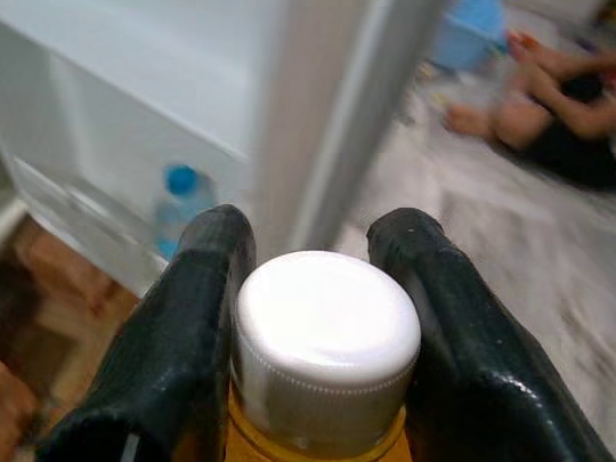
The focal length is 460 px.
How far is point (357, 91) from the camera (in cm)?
27.7
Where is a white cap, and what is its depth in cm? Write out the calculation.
Position in the image: (329, 332)
Edge pixels: (291, 446), (346, 256)
Size in pixels = √((346 − 291)² + (446 − 256)²) = 198 px
True size ≈ 3.1 cm
Depth = focal length × true size ÷ size in pixels = 460 × 3.1 ÷ 198 = 7.2 cm
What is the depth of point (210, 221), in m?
0.090
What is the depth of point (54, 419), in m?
0.778
